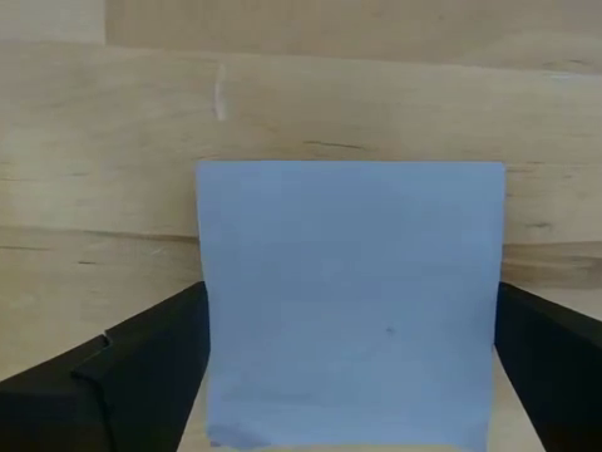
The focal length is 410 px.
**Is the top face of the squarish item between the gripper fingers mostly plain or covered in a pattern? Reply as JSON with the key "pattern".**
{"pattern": "mostly plain"}

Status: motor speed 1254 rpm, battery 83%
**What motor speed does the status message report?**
The motor speed is 1254 rpm.

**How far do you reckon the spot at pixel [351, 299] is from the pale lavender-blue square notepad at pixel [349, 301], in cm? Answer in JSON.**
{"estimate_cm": 0.1}

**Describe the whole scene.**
A flat, squarish, pale blue item sits between two black gripper fingers that come in from the lower left and lower right. Behind it is a light wooden surface with visible grain and some darker streaks.

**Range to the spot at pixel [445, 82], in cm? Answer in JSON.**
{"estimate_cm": 10.5}

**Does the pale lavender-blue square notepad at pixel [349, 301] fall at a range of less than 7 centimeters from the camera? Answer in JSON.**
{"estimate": false}

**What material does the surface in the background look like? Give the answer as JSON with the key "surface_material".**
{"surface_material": "wood"}

